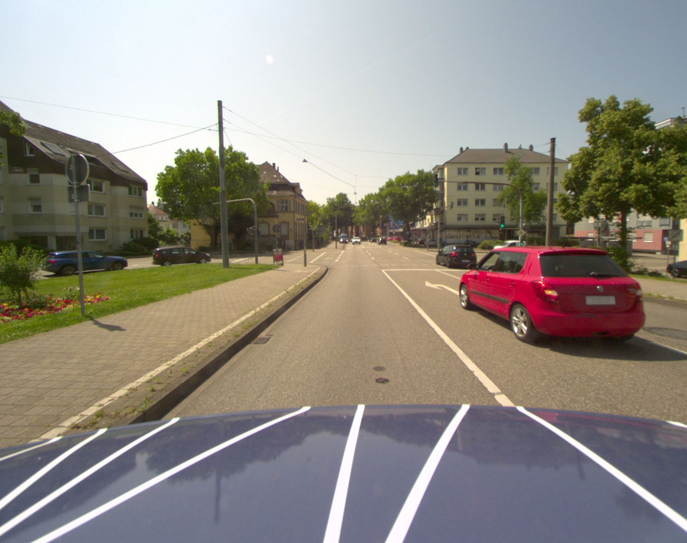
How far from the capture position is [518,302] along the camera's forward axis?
15.0ft

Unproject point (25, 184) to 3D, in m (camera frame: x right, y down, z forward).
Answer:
(-30.01, -8.35, 30.78)

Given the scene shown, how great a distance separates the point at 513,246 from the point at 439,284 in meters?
30.2

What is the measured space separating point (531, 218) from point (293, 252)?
120 ft

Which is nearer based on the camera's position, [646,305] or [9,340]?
[646,305]

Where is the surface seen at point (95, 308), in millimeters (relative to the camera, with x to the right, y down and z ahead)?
(-6211, 889, 8299)

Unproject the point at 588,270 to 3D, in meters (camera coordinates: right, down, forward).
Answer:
(2.95, -0.01, 3.55)

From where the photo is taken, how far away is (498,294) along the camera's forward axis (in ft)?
17.0

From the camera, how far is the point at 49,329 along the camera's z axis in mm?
6091

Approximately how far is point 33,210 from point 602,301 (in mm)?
43318

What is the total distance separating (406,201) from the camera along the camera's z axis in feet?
178

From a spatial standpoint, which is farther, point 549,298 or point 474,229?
point 474,229

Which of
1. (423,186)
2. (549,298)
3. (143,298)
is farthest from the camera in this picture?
(423,186)

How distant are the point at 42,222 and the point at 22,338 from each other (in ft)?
115

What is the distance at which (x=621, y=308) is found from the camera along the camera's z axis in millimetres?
3229

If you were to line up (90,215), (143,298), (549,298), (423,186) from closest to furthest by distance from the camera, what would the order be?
(549,298)
(143,298)
(90,215)
(423,186)

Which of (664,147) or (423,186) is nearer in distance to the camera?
(664,147)

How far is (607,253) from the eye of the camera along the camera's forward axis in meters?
20.1

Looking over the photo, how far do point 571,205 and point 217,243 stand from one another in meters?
41.6

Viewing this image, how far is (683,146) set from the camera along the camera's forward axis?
54.1 ft

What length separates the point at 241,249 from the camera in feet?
142

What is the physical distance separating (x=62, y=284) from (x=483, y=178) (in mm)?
57754

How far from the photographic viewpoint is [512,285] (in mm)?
4829
